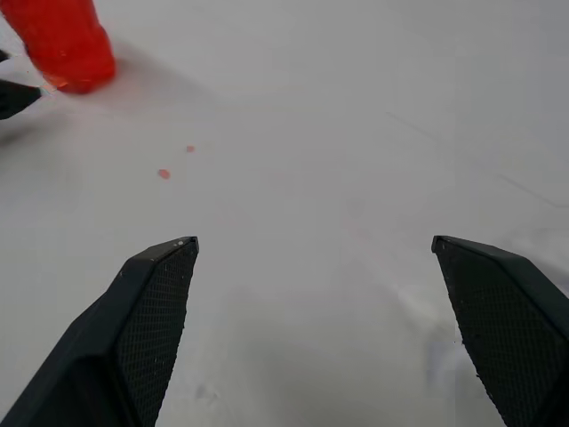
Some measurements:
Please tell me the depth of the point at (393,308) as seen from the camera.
approx. 17 cm
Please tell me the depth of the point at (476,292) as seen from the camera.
approx. 8 cm
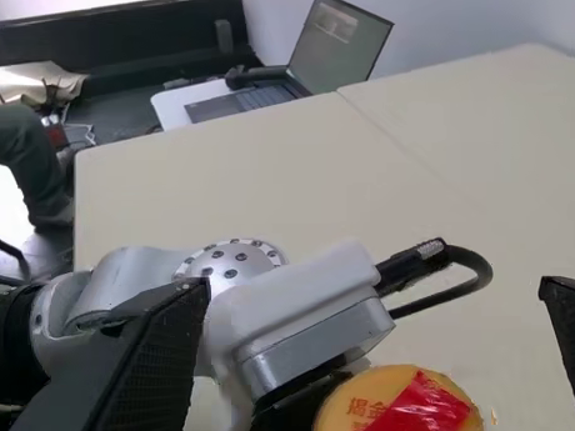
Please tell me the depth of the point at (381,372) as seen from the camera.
approx. 9 cm
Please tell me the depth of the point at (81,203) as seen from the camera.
approx. 57 cm
